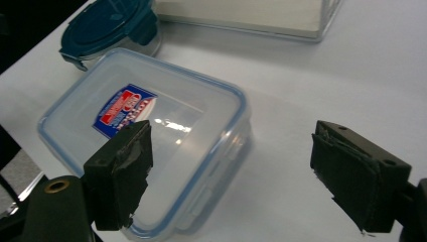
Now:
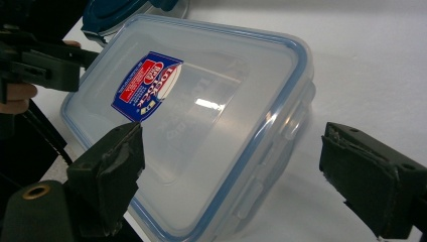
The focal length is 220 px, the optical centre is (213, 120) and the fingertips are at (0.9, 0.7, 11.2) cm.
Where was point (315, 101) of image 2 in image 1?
[256, 131]
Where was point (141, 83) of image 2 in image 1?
[120, 109]
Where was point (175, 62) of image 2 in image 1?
[151, 95]
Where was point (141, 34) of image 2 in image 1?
[121, 67]
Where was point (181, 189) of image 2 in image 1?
[151, 195]
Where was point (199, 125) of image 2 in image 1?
[169, 145]
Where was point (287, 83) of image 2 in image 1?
[231, 120]
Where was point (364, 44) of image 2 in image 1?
[292, 91]
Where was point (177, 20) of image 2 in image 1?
[154, 61]
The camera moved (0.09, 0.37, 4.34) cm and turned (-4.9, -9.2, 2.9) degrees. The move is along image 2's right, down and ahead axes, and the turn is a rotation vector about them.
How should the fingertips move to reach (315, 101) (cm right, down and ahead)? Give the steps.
In image 1: (256, 131)
Lens distortion: small
With the camera's turn undone = (256, 131) rotated by (4.9, 9.2, -2.9) degrees = (294, 109)
Parallax in x = 294 − 315 = -21 px
Pixels from centre = 294 − 213 = 81 px
Depth = (focal length × move right − pixels from centre × move ahead) ÷ parallax = (220 × 0.09 − 81 × 4.34) ÷ (-21) = (19.8 − 351.54) ÷ (-21) = -331.74 ÷ (-21) = 15.8 cm
Right of the camera = (x − centre x) × depth ÷ focal length = (315 − 213) × 15.8 ÷ 220 = 7.3 cm
Down from the camera = (y − centre y) × depth ÷ focal length = (101 − 120) × 15.8 ÷ 220 = -1.4 cm
Offset = (right, down, depth) − fingertips = (7.3, -1.4, 15.8) − (0.9, 0.7, 11.2) = (6.4, -2.1, 4.6) cm
Between the fingers? no
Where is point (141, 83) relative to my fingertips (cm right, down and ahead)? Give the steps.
In image 1: (120, 109)
Lens distortion: small
With the camera's turn undone = (120, 109) rotated by (4.9, 9.2, -2.9) degrees = (158, 95)
Parallax in x = 158 − 141 = 17 px
Pixels from centre = 158 − 213 = -55 px
Depth = (focal length × move right − pixels from centre × move ahead) ÷ parallax = (220 × 0.09 − (-55) × 4.34) ÷ 17 = (19.8 − (-238.7)) ÷ 17 = 258.5 ÷ 17 = 15.2 cm
Right of the camera = (x − centre x) × depth ÷ focal length = (141 − 213) × 15.2 ÷ 220 = -5.0 cm
Down from the camera = (y − centre y) × depth ÷ focal length = (83 − 120) × 15.2 ÷ 220 = -2.6 cm
Offset = (right, down, depth) − fingertips = (-5.0, -2.6, 15.2) − (0.9, 0.7, 11.2) = (-5.9, -3.3, 4.0) cm
Between the fingers? no
